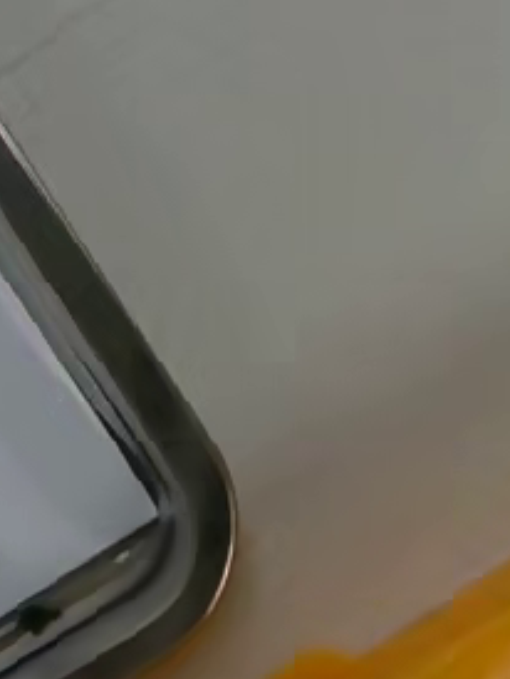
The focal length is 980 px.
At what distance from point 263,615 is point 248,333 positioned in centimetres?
8.0

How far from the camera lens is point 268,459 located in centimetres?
27.2

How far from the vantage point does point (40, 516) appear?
0.860 ft

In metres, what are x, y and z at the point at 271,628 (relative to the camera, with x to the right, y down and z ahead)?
(0.005, 0.082, 0.271)

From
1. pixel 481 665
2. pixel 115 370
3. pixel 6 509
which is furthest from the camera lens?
pixel 6 509

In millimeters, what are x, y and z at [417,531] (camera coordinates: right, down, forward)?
(46, 55, 275)

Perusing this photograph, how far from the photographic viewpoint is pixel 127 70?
0.879 feet

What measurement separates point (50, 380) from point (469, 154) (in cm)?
13.0

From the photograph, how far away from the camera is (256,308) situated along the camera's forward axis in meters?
0.271

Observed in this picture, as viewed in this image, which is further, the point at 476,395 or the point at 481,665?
the point at 476,395

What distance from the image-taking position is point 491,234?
0.909 feet

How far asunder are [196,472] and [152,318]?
0.170ft

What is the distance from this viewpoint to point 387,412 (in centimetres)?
27.5

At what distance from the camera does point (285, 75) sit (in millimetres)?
272

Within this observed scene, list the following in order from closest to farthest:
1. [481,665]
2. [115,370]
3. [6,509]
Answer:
[481,665] → [115,370] → [6,509]

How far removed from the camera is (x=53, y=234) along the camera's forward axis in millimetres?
232

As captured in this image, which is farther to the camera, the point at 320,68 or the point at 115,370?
the point at 320,68

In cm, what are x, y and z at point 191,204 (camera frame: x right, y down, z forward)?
(-1.7, -3.6, 26.9)

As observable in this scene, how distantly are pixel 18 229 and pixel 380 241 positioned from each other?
9.9 cm

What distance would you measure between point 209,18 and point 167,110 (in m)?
0.027

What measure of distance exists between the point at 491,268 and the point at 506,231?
0.011 m

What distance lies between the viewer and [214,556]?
0.236 metres
